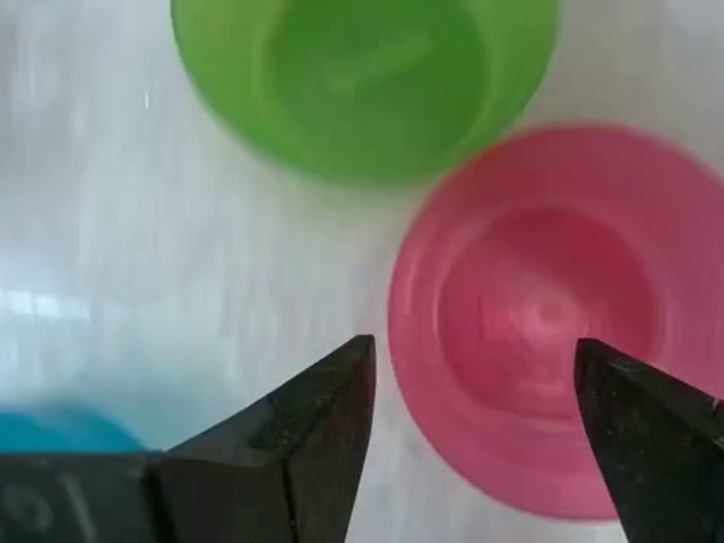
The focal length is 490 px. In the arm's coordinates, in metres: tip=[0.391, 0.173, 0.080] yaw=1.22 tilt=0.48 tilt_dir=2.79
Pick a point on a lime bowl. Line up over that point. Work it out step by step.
Lime bowl: at (364, 76)
Going straight down, the gripper lands at: (461, 347)
Error right in the picture: about -0.038 m
Error up in the picture: about 0.104 m
Picture right, in the arm's axes = (cos(yaw), sin(yaw)) = (cos(1.22), sin(1.22)) = (0.344, 0.939)
Picture up, in the arm's axes = (-sin(yaw), cos(yaw)) = (-0.939, 0.344)
Move = error right * picture right + error up * picture up = -0.038 * (0.344, 0.939) + 0.104 * (-0.939, 0.344) = (-0.111, 0.000) m
Goal = tip + move = (0.391, 0.173) + (-0.111, 0.000) = (0.280, 0.173) m
Length of the move = sqrt((-0.111)^2 + 0.000^2) = 0.111 m
Lined up before the move (within 0.02 m)? 0.111 >= 0.02, so no
